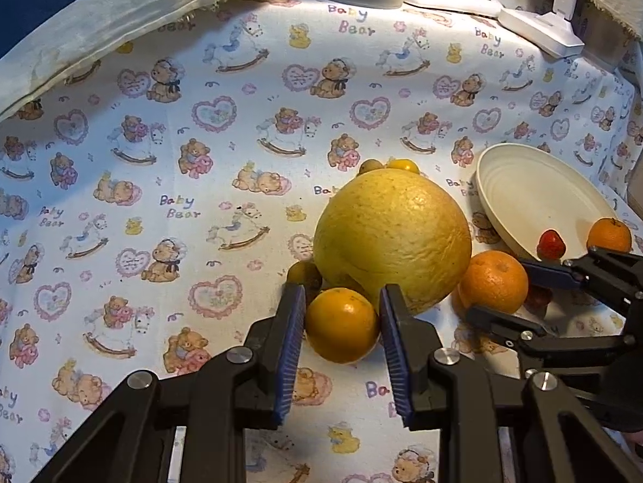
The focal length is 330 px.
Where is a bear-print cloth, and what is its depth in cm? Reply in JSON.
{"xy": [121, 227], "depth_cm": 22.5}
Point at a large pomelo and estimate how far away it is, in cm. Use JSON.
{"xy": [392, 227], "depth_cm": 15.5}
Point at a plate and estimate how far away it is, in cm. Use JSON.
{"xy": [530, 193], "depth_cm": 31.5}
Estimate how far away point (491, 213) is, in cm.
25.4
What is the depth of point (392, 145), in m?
0.310
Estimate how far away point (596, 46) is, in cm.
30.7
